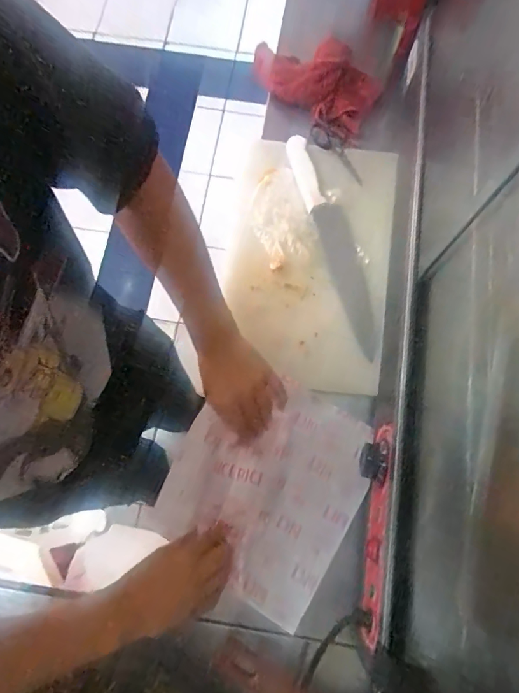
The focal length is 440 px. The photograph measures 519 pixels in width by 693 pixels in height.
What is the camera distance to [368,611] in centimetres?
49.3

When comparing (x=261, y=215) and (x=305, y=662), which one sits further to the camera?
(x=261, y=215)

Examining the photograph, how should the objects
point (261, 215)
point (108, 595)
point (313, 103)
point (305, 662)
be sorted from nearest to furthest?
point (108, 595) < point (305, 662) < point (261, 215) < point (313, 103)

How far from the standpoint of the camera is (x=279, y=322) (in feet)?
2.111

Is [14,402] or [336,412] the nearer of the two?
[14,402]

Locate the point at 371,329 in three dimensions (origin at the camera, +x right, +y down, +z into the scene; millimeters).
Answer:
(164, -25, 645)

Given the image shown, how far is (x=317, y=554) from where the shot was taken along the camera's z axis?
1.877 ft

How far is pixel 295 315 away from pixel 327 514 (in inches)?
10.92

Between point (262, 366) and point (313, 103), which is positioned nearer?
point (262, 366)

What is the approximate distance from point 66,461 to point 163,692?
10.89 inches

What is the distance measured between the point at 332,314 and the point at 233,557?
35.5 centimetres

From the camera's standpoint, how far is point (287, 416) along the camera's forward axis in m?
0.612

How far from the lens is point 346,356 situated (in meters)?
0.635

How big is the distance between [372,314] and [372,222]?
15.0cm

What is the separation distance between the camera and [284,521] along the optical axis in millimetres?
577

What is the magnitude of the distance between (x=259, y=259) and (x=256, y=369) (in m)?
0.191

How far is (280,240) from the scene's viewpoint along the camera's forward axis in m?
0.667

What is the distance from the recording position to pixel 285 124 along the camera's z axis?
0.778 metres

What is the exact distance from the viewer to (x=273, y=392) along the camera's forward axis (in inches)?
22.20

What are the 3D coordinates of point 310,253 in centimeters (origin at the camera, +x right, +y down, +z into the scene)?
(7.7, -14.1, 67.1)

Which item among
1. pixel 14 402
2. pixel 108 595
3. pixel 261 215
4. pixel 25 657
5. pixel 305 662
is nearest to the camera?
pixel 14 402

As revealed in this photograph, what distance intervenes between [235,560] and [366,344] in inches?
13.34

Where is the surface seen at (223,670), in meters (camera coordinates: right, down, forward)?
(-0.042, 0.374, 0.511)
